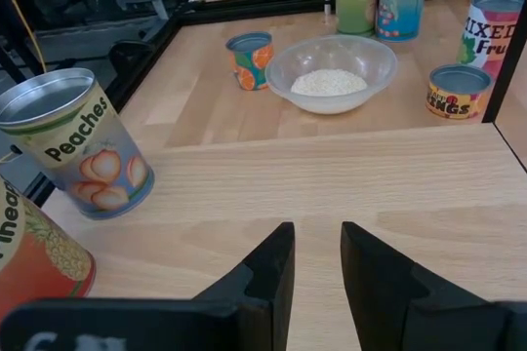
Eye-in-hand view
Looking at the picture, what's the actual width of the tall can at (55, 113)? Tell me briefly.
The tall can at (55, 113) measures 2.6 inches across.
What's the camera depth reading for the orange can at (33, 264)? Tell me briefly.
The orange can at (33, 264) appears at a camera distance of 7.0 inches.
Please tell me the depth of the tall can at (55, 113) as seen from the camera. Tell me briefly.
From where the picture was taken, the tall can at (55, 113) is about 7.7 inches away.
